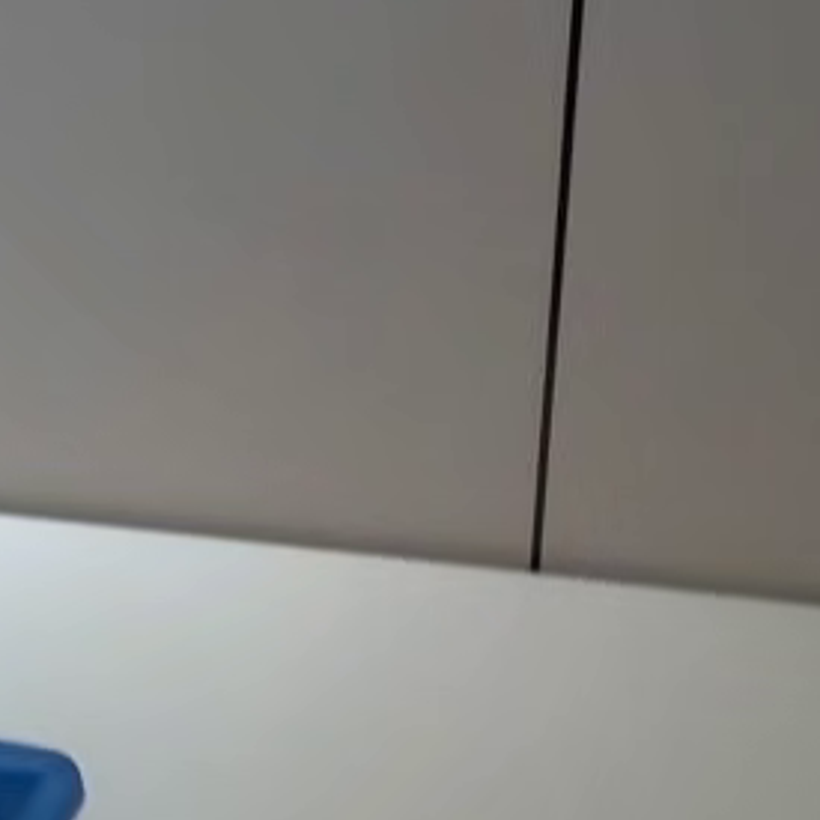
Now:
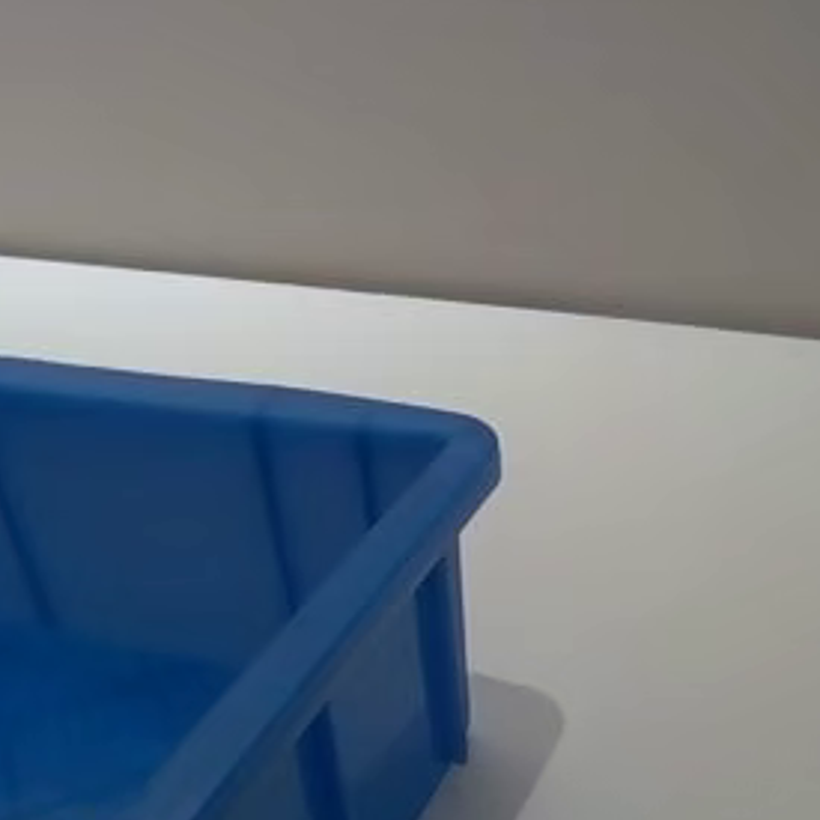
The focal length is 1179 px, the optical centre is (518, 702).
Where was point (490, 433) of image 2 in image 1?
[73, 766]
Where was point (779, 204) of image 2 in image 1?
[331, 454]
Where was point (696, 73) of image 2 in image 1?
[251, 358]
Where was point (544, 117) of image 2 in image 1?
[129, 383]
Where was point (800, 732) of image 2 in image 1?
out of view
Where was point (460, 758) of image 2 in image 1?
out of view
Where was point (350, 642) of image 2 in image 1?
out of view
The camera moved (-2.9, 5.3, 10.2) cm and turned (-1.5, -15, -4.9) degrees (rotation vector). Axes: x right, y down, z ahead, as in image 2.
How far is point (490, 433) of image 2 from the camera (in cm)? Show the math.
In image 1: (73, 766)
Lens distortion: small
With the camera's turn undone = (73, 766) rotated by (1.5, 15, 4.9) degrees = (398, 709)
Shift in y = 709 − 433 = 276 px
Pixels from centre = 709 − 702 = 7 px
Depth = (focal length × move down − pixels from centre × move ahead) / shift = (1179 × 5.3 − 7 × 10.2) / 276 = (6248.7 − 71.4) / 276 = 6177.3 / 276 = 22.4 cm
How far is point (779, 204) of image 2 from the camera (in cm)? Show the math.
In image 1: (331, 454)
Lens distortion: small
With the camera's turn undone = (331, 454) rotated by (1.5, 15, 4.9) degrees = (664, 421)
Shift in y = 421 − 204 = 217 px
Pixels from centre = 421 − 702 = -281 px
Depth = (focal length × move down − pixels from centre × move ahead) / shift = (1179 × 5.3 − (-281) × 10.2) / 217 = (6248.7 − (-2866.2)) / 217 = 9114.9 / 217 = 42.0 cm
